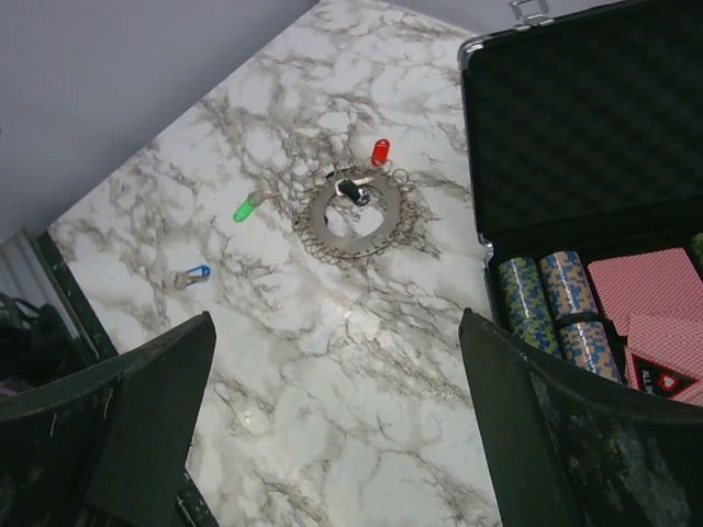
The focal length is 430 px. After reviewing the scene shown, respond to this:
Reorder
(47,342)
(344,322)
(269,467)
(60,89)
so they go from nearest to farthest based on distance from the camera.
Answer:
1. (269,467)
2. (344,322)
3. (47,342)
4. (60,89)

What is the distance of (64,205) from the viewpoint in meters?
0.757

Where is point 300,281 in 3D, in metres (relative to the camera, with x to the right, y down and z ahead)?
(-0.069, 0.020, 0.552)

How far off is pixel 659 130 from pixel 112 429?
471 mm

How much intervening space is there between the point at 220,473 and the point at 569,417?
1.570ft

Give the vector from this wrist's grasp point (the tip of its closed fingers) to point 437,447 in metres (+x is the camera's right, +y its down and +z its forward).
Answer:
(0.089, 0.161, 0.277)

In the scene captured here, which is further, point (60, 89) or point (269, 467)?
point (60, 89)

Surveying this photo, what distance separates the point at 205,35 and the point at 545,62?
2.056 feet

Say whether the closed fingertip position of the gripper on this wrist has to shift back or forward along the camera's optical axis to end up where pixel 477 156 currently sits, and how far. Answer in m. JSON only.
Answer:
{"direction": "forward", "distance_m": 0.259}

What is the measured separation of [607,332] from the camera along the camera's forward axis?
0.411 meters

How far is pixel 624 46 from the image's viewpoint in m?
0.344

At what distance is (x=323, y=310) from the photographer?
526 mm

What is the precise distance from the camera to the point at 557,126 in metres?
0.389

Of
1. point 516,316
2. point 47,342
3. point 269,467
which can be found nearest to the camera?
point 516,316

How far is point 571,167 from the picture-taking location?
1.361 feet

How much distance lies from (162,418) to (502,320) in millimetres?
382

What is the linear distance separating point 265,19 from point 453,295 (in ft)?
2.143

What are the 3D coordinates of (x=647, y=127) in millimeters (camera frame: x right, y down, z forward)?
(266, -125, 386)

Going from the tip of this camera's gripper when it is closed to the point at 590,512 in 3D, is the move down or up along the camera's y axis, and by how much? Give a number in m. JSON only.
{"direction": "down", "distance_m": 0.022}

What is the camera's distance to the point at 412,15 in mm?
734

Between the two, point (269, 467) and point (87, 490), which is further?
point (269, 467)

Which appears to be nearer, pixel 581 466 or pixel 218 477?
pixel 581 466

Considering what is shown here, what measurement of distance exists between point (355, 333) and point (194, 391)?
0.377 m

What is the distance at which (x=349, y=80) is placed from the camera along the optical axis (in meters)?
0.699

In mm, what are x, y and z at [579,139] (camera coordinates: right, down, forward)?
(208, -117, 396)

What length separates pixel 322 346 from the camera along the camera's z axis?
1.657ft

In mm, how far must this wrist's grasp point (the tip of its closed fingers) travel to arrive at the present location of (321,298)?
386
